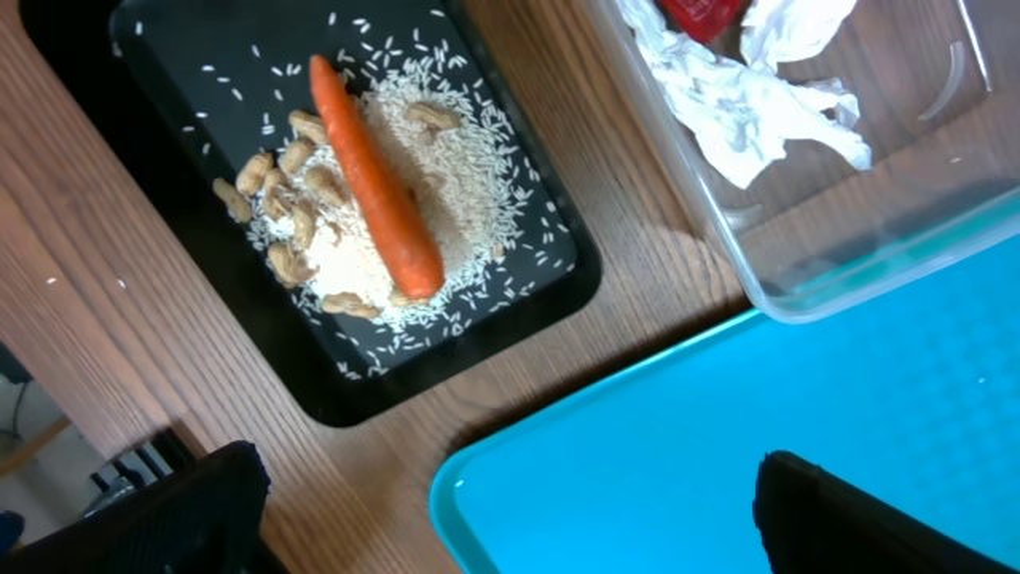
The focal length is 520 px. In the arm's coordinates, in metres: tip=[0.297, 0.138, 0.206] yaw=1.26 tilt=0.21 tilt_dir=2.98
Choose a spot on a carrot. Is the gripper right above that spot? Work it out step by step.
Carrot: pixel (402, 238)
Where the gripper would land: (521, 256)
Gap right in the image ≈ -0.061 m
Gap up in the image ≈ 0.015 m
Image right, in the arm's axes = (cos(yaw), sin(yaw)) = (cos(1.26), sin(1.26)) = (0.306, 0.952)
Image up, in the arm's axes = (-sin(yaw), cos(yaw)) = (-0.952, 0.306)
Move = gap right × image right + gap up × image up = -0.061 × (0.306, 0.952) + 0.015 × (-0.952, 0.306) = (-0.033, -0.053) m
Target = tip + move = (0.297, 0.138) + (-0.033, -0.053) = (0.264, 0.085) m
Distance to move = √((-0.033)² + (-0.053)²) = 0.062 m
Lined up (within 0.02 m)? 0.062 ≥ 0.02, so no
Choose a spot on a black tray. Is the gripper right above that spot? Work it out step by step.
Black tray: pixel (139, 85)
Where the gripper would land: (521, 256)
Gap right in the image ≈ -0.212 m
Gap up in the image ≈ 0.092 m
Image right, in the arm's axes = (cos(yaw), sin(yaw)) = (cos(1.26), sin(1.26)) = (0.306, 0.952)
Image up, in the arm's axes = (-sin(yaw), cos(yaw)) = (-0.952, 0.306)
Move = gap right × image right + gap up × image up = -0.212 × (0.306, 0.952) + 0.092 × (-0.952, 0.306) = (-0.152, -0.174) m
Target = tip + move = (0.297, 0.138) + (-0.152, -0.174) = (0.145, -0.036) m
Distance to move = √((-0.152)² + (-0.174)²) = 0.231 m
Lined up (within 0.02 m)? 0.231 ≥ 0.02, so no
